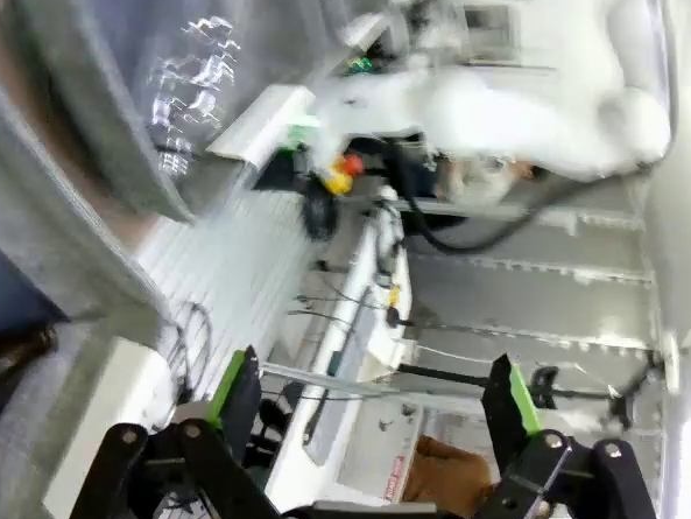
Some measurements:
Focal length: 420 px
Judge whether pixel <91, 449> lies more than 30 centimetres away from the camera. no
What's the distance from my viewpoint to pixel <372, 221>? roughly 111 centimetres
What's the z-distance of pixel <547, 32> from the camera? roughly 254 centimetres
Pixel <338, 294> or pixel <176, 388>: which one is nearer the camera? pixel <176, 388>
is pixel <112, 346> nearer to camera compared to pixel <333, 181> yes
